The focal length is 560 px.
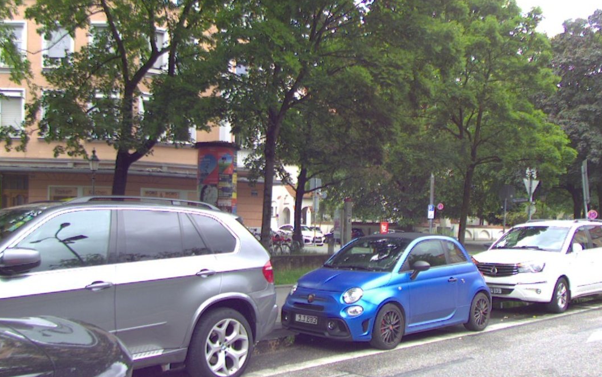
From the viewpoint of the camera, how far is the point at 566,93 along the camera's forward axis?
106ft

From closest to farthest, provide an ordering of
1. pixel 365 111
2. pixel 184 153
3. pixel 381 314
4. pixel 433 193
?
pixel 381 314 < pixel 365 111 < pixel 184 153 < pixel 433 193

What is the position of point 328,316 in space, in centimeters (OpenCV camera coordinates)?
(35, 157, 712)

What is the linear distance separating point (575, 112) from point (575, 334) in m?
25.7

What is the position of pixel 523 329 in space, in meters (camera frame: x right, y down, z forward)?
(3.44, 2.11, 8.77)

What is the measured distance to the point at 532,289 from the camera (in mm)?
10763

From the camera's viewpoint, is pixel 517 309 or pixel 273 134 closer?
pixel 517 309

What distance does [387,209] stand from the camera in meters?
57.8

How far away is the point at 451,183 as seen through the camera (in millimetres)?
45108

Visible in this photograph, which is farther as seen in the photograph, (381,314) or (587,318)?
(587,318)

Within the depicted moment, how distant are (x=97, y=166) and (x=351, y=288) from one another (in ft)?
79.1

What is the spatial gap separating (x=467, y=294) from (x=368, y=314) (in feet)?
7.18

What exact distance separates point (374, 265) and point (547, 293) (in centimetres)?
484

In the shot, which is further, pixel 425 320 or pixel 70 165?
pixel 70 165

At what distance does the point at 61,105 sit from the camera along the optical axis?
1819 centimetres

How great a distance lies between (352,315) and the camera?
6.96 metres

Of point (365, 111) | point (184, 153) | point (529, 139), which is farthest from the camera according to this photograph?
point (184, 153)

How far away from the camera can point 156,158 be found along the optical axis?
29.3 m

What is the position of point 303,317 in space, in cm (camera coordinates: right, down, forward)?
(3, 164, 737)

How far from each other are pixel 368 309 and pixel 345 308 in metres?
0.29

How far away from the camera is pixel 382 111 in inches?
501

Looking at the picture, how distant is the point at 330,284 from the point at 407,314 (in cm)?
112

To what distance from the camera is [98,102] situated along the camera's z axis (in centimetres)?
1958
